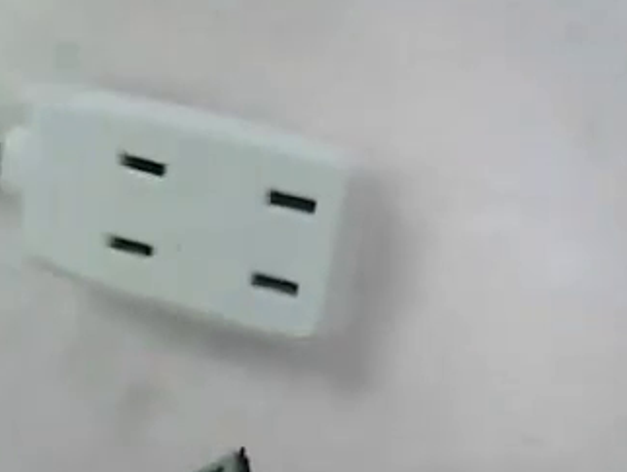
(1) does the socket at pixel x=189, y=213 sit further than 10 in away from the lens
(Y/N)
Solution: N.
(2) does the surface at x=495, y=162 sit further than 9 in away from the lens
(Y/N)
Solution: N.
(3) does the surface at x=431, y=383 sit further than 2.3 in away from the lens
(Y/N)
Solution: Y.
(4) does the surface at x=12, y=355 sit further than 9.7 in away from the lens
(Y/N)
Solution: N.
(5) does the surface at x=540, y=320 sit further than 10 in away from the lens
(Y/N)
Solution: N.
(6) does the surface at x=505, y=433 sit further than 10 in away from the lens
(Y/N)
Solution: N.
